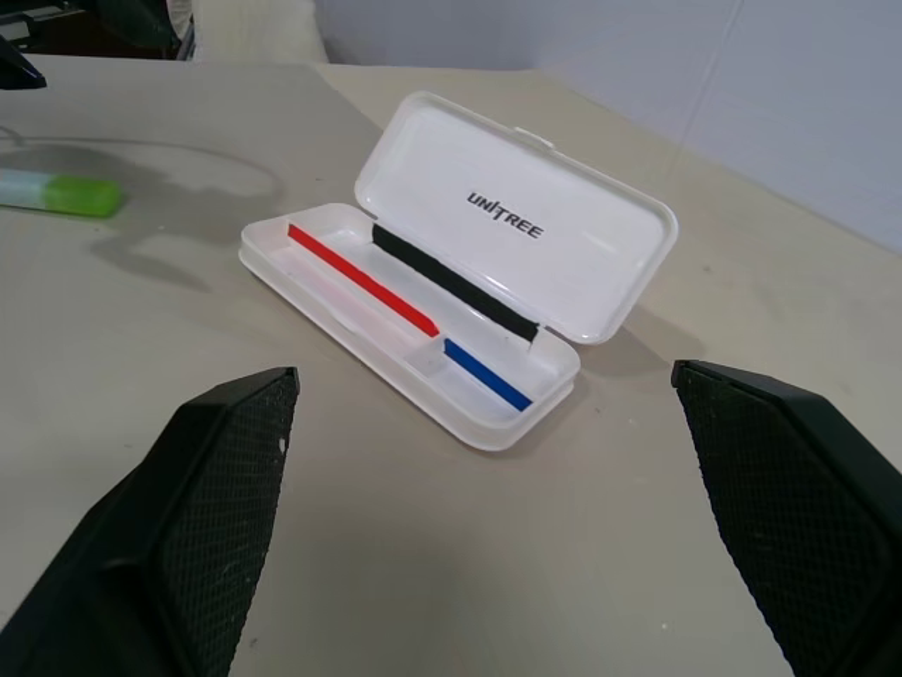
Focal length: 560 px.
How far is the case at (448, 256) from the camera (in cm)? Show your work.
True size ≈ 16.2 cm
Edges: (366, 362), (540, 139)
Size in pixels = √((540 - 366)² + (362 - 139)²) = 283 px
Distance = focal length × true size / size in pixels = 560 × 16.2 / 283 = 32.1 cm
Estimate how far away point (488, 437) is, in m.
0.25
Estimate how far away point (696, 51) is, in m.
0.66
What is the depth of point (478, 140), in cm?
34.0
